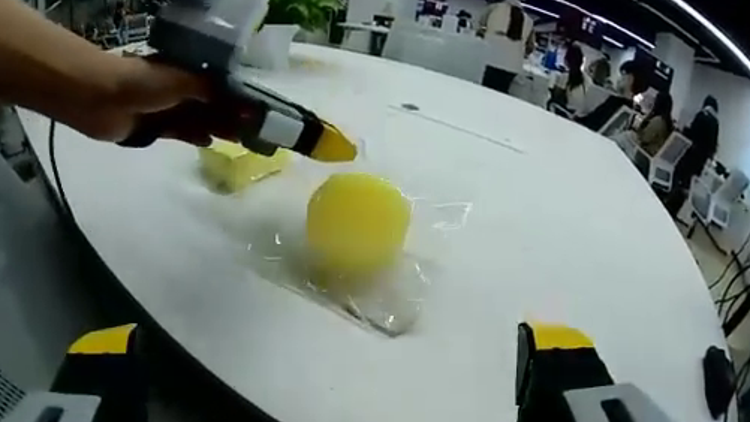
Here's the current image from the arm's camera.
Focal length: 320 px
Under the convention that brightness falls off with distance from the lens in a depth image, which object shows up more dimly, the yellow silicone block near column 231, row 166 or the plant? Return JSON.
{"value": "the plant"}
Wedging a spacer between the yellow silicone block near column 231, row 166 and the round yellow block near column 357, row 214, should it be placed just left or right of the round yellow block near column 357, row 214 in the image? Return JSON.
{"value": "left"}
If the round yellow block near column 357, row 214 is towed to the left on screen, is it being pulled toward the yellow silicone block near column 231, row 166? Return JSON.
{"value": "yes"}
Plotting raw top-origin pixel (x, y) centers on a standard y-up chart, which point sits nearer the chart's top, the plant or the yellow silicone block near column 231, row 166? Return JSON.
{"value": "the yellow silicone block"}
